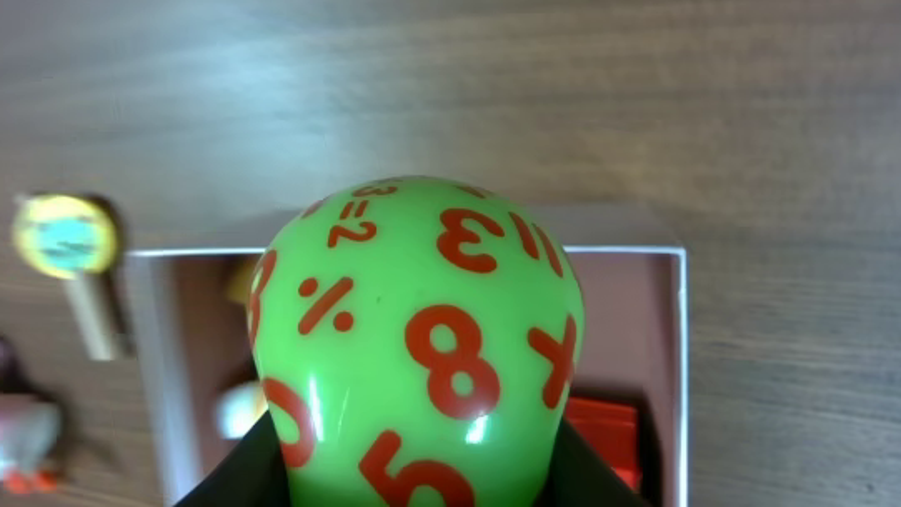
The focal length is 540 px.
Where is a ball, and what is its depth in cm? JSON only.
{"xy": [422, 341], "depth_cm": 6.6}
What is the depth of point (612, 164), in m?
0.239
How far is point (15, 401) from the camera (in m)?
0.352
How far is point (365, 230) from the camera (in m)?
0.076
